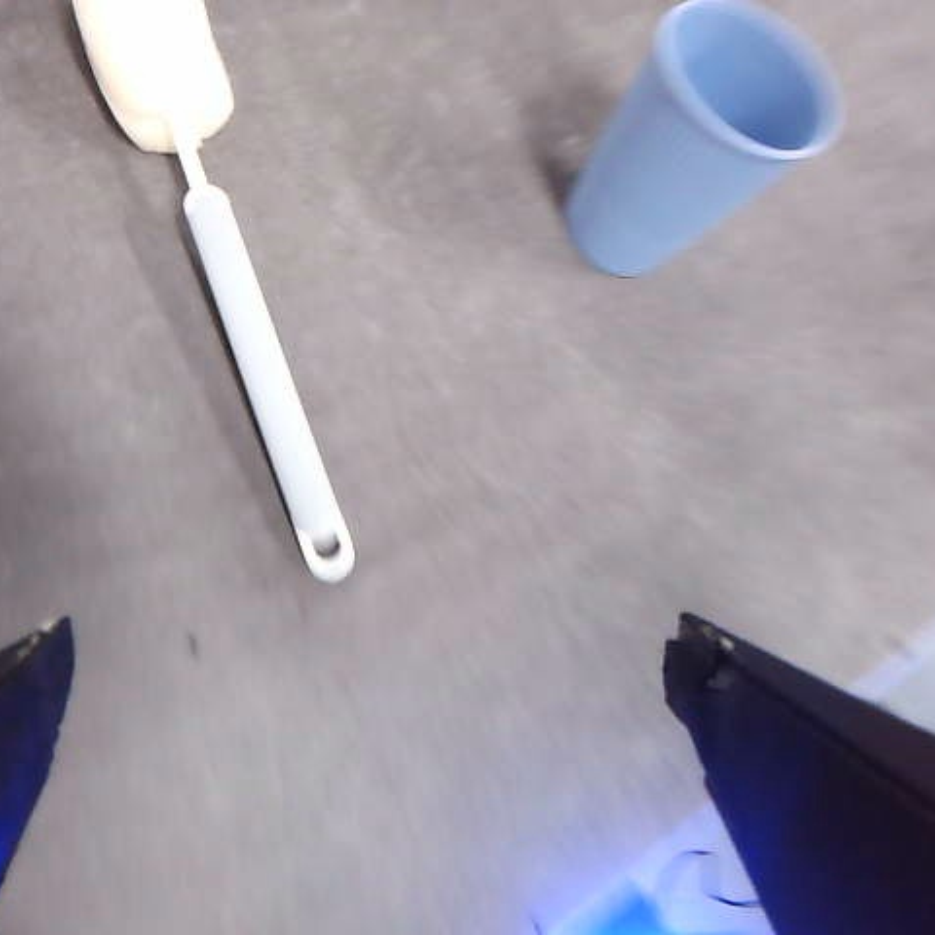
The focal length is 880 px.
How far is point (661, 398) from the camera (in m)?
0.420
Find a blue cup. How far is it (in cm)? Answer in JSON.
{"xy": [735, 102], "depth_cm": 38.7}
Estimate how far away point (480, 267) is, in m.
0.420
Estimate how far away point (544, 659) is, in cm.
35.4
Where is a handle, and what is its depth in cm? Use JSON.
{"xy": [318, 524], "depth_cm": 34.0}
